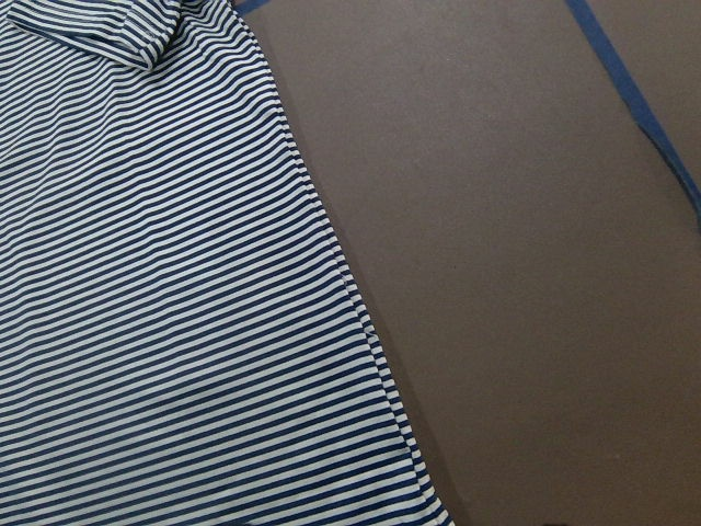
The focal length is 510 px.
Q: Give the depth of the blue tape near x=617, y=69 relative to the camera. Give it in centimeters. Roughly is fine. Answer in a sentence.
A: The distance between the lens and the blue tape near x=617, y=69 is 28cm.
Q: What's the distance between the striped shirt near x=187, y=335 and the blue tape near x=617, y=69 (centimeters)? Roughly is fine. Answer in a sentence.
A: The striped shirt near x=187, y=335 and the blue tape near x=617, y=69 sit about 29cm from each other.
